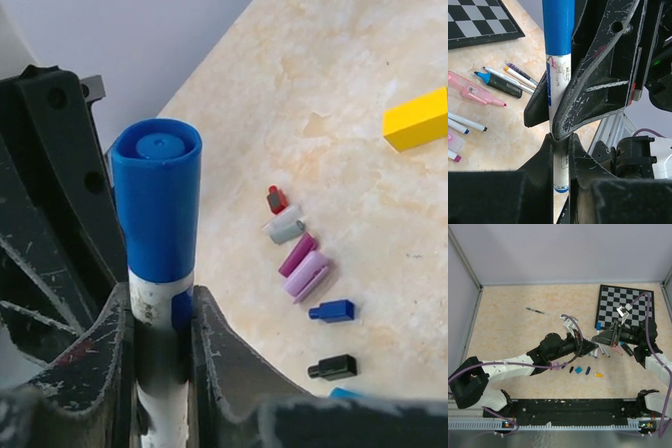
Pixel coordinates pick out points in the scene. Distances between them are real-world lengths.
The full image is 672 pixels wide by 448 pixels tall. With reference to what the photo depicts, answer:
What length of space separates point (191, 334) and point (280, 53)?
55.5 cm

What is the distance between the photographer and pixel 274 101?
56.5 cm

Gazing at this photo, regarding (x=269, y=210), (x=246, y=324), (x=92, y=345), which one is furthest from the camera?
(x=269, y=210)

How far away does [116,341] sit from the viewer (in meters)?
0.096

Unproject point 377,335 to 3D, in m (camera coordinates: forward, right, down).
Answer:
(0.344, 0.106, 0.077)

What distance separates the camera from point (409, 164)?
1.286 feet

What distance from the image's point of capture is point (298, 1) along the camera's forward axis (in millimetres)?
628

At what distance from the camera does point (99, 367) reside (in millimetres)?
82

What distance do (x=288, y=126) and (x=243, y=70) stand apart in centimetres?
16.4

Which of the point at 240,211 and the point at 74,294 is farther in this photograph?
the point at 240,211

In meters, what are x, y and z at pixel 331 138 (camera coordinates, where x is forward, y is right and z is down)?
(0.467, 0.100, -0.080)

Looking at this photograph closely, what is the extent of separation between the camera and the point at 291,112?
0.531m

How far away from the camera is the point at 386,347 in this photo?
1.103ft

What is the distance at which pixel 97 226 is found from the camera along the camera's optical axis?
0.164 meters

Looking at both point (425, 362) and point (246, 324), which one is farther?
point (246, 324)

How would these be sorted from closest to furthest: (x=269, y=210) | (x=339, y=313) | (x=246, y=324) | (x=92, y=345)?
(x=92, y=345) < (x=339, y=313) < (x=246, y=324) < (x=269, y=210)

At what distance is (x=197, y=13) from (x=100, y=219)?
2.232ft

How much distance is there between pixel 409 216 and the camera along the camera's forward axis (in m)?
0.370

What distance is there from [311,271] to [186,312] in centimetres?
28.7

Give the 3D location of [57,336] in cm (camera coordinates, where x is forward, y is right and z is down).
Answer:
(17.3, -6.1, 4.1)

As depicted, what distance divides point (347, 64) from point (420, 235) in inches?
8.75

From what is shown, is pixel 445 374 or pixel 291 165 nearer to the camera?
pixel 445 374

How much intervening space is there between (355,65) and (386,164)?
135 millimetres
